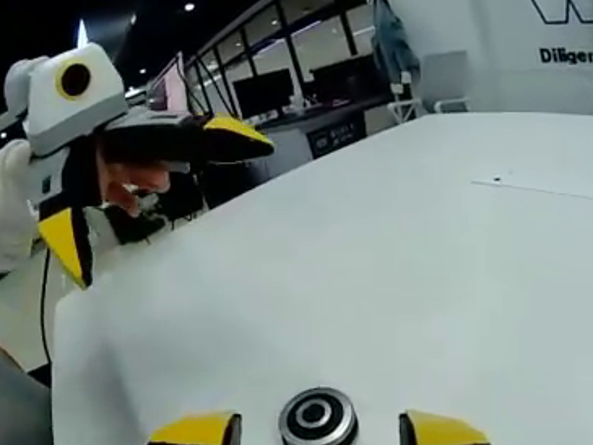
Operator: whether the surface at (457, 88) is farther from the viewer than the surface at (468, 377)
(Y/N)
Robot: Y
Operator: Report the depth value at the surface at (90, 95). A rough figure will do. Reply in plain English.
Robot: I'd estimate 196mm.
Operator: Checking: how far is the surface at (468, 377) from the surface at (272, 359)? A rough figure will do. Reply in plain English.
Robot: About 139mm apart.
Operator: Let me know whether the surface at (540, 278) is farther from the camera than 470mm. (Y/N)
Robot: N
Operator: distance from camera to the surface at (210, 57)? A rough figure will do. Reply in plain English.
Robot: Somewhere near 5075mm.
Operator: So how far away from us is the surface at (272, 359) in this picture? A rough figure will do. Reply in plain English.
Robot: Roughly 239mm from the viewpoint.
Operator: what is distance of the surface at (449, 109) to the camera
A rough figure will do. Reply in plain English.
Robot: I'd say 1887mm.
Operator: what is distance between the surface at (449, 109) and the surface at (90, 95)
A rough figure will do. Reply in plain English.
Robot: About 2092mm apart.
